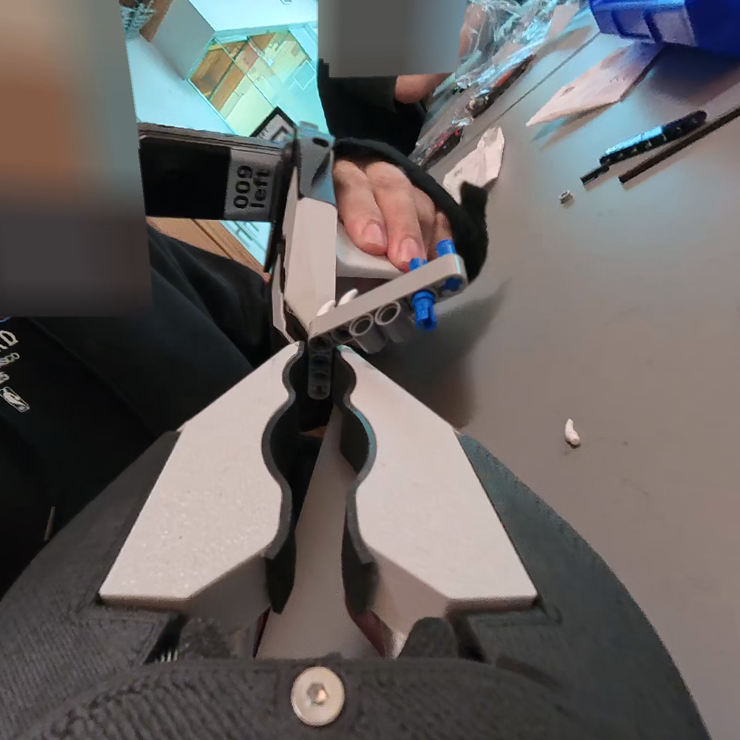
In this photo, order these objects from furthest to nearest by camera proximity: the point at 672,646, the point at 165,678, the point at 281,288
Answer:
1. the point at 281,288
2. the point at 672,646
3. the point at 165,678

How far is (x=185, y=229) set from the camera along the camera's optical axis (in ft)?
2.57

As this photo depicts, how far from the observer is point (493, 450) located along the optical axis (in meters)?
0.20

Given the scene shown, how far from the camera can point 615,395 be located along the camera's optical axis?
177 millimetres

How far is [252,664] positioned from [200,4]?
6252mm

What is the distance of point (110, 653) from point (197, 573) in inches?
0.56

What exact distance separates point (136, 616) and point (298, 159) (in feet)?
0.60

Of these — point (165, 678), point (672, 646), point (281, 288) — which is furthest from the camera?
point (281, 288)

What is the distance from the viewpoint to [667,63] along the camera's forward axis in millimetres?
368

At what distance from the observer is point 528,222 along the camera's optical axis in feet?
1.10

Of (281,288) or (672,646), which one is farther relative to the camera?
(281,288)

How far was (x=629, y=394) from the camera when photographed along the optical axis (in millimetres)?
174

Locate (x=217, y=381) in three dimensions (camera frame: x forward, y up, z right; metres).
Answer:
(0.299, -0.009, -0.108)

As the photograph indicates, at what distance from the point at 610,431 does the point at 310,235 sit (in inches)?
5.03

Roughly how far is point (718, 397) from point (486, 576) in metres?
0.12

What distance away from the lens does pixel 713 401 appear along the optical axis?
151mm

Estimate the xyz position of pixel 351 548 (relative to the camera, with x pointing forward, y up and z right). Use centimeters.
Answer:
(7.2, -2.9, -0.4)

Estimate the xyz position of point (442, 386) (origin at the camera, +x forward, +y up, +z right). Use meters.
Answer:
(0.258, -0.010, 0.039)

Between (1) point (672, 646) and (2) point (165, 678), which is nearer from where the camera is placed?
(2) point (165, 678)

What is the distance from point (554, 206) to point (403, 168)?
0.466ft

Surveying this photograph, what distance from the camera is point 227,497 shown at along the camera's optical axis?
2.98 inches

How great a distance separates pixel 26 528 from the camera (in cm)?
19.1

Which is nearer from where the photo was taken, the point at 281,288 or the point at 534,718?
the point at 534,718
